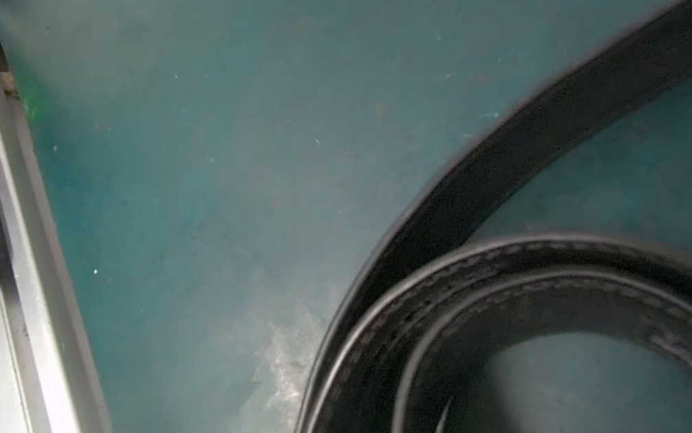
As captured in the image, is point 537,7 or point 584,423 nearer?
point 584,423

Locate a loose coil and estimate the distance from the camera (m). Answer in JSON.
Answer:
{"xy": [650, 314], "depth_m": 0.095}

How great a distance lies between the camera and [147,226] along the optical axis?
18.6cm

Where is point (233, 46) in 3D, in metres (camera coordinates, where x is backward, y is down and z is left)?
(-0.199, -0.063, 0.044)

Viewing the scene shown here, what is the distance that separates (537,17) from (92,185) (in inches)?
7.16

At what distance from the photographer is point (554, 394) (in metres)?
0.107

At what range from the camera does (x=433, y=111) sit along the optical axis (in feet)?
0.492

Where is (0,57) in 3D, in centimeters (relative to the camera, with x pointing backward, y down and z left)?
(-27.4, -7.7, 18.3)

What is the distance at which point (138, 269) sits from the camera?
0.180m

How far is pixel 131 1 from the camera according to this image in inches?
9.44

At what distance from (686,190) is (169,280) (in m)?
0.163

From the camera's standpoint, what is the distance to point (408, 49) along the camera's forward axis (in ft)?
0.532

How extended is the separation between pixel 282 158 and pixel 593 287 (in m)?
0.109

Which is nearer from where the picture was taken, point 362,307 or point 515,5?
point 362,307

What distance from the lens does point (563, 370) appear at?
0.108m

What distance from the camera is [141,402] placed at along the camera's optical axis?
16.0 cm

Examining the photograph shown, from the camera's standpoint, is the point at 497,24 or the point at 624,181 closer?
the point at 624,181

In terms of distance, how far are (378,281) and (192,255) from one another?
8.1 centimetres
